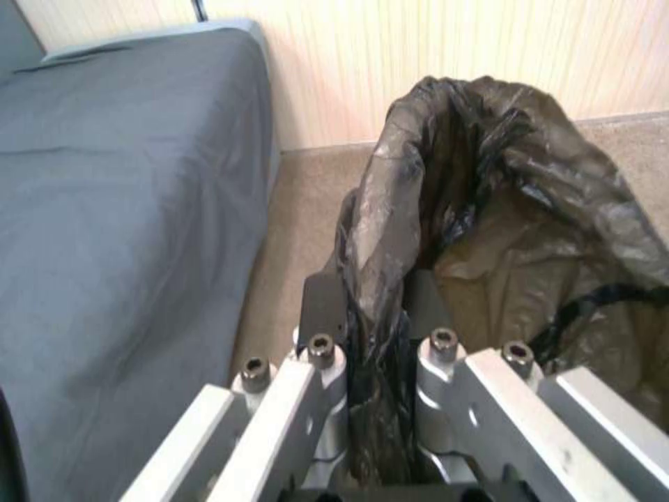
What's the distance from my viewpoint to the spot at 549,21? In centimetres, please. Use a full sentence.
Along the camera's viewing axis, the spot at 549,21 is 65 centimetres out.
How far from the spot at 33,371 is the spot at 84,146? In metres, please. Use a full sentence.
The straight-line distance between the spot at 84,146 and the spot at 33,371 is 0.29 metres.
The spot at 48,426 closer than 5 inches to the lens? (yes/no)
No.
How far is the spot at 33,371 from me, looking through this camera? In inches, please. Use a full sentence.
Seen from the camera, the spot at 33,371 lies at a depth of 12 inches.
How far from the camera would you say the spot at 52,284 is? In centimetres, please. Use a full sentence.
From where the picture was taken, the spot at 52,284 is about 34 centimetres away.
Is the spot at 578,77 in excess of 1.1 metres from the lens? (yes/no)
No.
